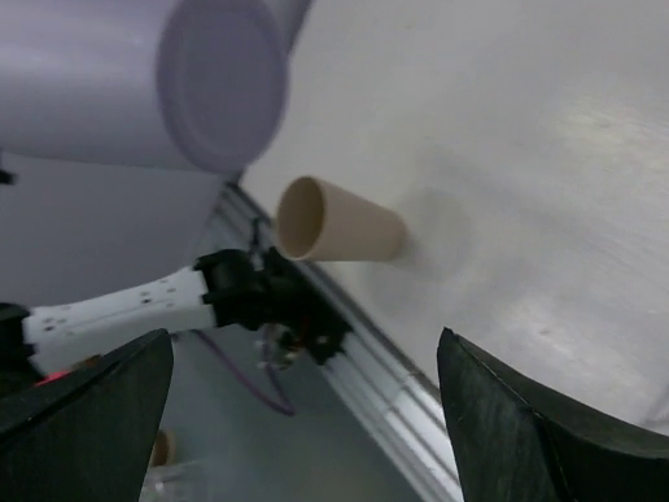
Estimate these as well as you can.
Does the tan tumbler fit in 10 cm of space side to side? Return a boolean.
True
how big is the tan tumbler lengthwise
It measures roughly 13.7 cm.
